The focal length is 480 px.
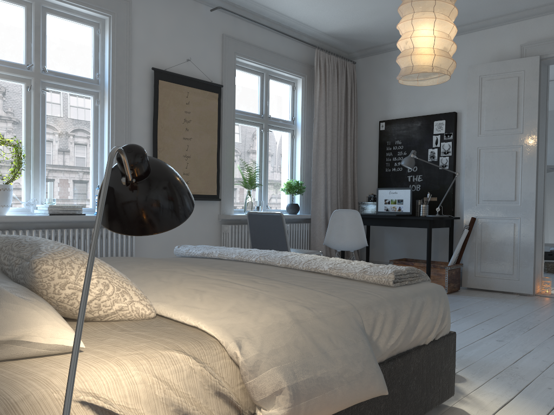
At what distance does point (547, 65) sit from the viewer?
4838 millimetres

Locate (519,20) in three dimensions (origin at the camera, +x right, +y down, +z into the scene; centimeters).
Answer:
(243, -197, 482)

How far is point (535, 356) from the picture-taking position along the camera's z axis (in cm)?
278

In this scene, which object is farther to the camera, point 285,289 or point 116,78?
point 116,78

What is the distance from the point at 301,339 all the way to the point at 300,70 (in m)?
4.75

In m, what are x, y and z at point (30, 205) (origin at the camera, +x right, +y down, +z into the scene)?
(-1.76, -0.08, 3.42)

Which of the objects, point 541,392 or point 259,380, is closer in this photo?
point 259,380

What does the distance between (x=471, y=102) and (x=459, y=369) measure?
3356 millimetres

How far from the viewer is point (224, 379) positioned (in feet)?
3.73

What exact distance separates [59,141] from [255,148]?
2.13m

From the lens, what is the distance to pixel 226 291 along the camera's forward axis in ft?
4.85

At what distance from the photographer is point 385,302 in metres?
1.70

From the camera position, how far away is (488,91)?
4905 millimetres

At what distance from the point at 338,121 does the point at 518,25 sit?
2.08 meters

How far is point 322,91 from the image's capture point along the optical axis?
5525 millimetres

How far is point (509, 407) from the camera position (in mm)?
2052

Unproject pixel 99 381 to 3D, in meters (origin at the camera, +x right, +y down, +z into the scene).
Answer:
(-0.34, 0.32, 0.93)

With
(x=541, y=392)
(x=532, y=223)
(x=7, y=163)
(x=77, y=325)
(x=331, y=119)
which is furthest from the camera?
(x=331, y=119)

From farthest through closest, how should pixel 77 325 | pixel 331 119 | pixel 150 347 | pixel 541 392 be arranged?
1. pixel 331 119
2. pixel 541 392
3. pixel 150 347
4. pixel 77 325

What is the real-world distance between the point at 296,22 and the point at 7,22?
9.30 ft

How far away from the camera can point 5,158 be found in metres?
3.45

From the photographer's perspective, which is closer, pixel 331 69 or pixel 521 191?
pixel 521 191

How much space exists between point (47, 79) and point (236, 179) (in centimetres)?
207
